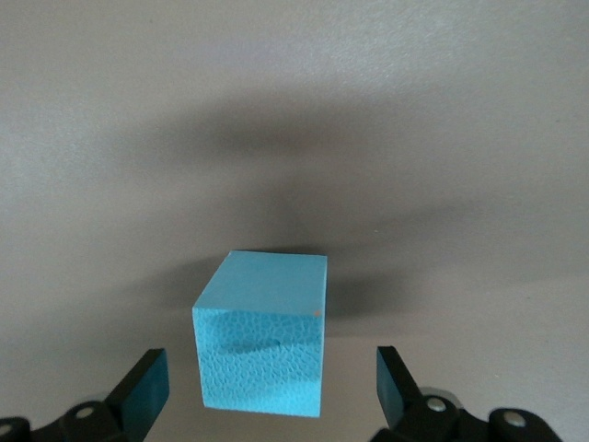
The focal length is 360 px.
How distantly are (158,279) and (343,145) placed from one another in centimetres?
14.0

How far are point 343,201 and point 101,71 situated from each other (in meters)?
0.145

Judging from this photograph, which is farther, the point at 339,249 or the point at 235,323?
the point at 339,249

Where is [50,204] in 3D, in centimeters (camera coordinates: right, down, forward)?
(-14.9, -1.1, 21.4)

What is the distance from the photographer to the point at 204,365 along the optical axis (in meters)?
0.171

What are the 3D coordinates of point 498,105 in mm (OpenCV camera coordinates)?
(97, -57, 170)

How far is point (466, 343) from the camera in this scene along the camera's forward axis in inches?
8.56

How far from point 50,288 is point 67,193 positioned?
0.235 ft

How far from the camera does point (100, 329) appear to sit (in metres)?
0.242

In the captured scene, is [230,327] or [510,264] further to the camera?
[510,264]

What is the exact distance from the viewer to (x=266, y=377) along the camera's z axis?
170 millimetres

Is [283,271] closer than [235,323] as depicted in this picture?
No

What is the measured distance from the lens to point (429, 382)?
0.230 metres

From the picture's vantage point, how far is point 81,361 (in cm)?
25.4

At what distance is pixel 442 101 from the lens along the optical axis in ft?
0.566

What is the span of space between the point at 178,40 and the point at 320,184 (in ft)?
0.334

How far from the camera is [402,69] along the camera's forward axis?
0.557ft

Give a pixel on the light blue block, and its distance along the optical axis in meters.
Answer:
(262, 332), 0.162 meters
